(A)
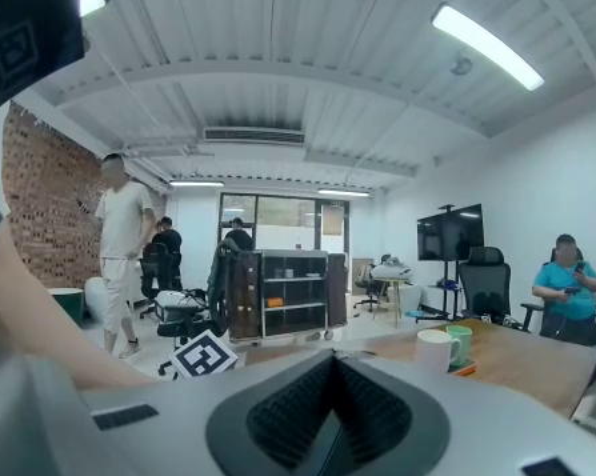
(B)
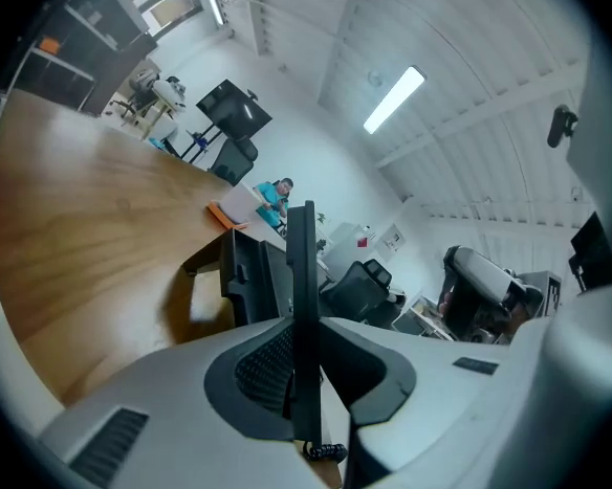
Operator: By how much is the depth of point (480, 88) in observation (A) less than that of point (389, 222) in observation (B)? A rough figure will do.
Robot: 166 cm.
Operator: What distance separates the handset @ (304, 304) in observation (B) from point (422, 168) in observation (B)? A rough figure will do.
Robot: Approximately 305 cm.
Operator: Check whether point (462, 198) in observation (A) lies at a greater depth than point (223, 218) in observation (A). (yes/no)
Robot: No.
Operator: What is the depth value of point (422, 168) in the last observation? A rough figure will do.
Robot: Approximately 207 cm.
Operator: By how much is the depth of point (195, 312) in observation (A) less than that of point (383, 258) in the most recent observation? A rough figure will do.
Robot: 168 cm.
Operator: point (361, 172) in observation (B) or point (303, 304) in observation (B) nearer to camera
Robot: Point (303, 304) in observation (B).
